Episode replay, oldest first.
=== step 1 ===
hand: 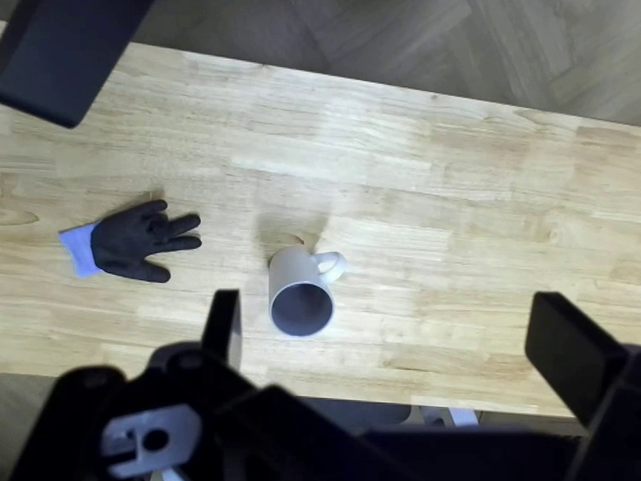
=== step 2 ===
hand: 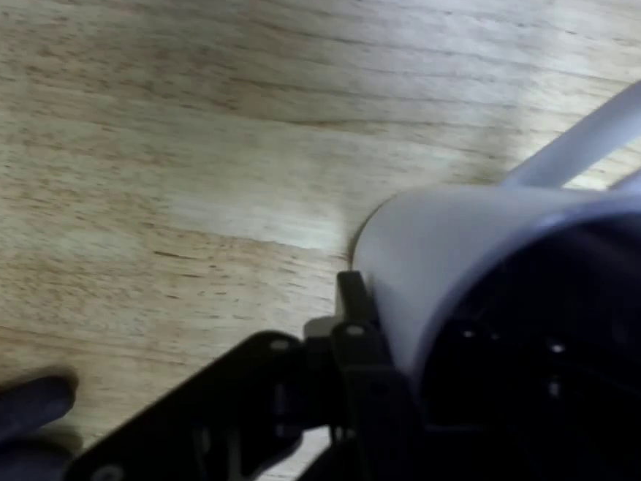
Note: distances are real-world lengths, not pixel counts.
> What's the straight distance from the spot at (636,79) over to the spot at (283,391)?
~197 millimeters.
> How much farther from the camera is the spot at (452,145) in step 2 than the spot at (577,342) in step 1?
88 millimeters.
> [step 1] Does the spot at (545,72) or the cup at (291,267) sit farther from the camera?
The spot at (545,72).
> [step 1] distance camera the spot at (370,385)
~908 millimeters.
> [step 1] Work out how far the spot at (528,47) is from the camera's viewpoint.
~1425 millimeters.
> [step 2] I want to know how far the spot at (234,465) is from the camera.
~103 millimeters.
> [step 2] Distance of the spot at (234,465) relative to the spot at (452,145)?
~164 millimeters.
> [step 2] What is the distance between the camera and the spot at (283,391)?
~116 millimeters.
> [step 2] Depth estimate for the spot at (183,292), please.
~233 millimeters.
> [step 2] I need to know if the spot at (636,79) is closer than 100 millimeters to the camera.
No.
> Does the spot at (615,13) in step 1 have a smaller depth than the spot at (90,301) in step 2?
No.
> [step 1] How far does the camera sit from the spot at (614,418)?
~94 millimeters.
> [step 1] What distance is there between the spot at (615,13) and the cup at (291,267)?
~1216 millimeters.
